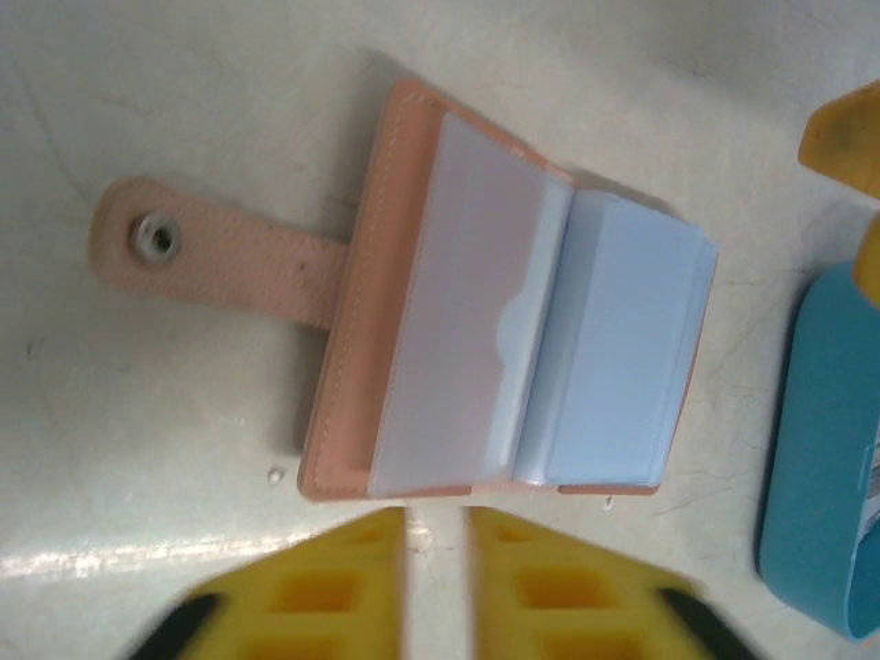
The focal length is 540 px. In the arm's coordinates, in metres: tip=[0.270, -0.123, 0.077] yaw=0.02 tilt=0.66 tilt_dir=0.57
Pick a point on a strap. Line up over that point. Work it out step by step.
Strap: at (162, 241)
Spot straight below the gripper: (330, 456)
Gap right in the picture ≈ -0.033 m
Gap up in the picture ≈ 0.052 m
Picture right, in the arm's axes = (cos(yaw), sin(yaw)) = (cos(0.02), sin(0.02)) = (1.000, 0.020)
Picture up, in the arm's axes = (-sin(yaw), cos(yaw)) = (-0.020, 1.000)
Move = gap right × picture right + gap up × picture up = -0.033 × (1.000, 0.020) + 0.052 × (-0.020, 1.000) = (-0.034, 0.051) m
Goal = tip + move = (0.270, -0.123) + (-0.034, 0.051) = (0.236, -0.072) m
Distance to move = √((-0.034)² + 0.051²) = 0.061 m
Lined up to begin with (within 0.02 m)? 0.061 ≥ 0.02, so no
